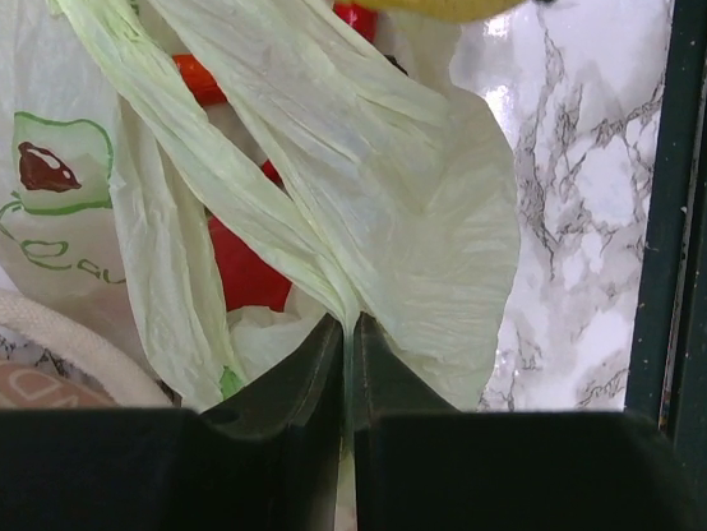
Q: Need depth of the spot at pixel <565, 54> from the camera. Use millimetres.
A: 313mm
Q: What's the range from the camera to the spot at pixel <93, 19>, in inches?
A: 5.4in
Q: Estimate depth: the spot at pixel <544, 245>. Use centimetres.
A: 32.4cm
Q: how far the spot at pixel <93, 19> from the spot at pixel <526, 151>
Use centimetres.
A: 25.7cm
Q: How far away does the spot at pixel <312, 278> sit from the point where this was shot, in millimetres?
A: 131mm
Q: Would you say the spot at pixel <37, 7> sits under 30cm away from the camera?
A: Yes
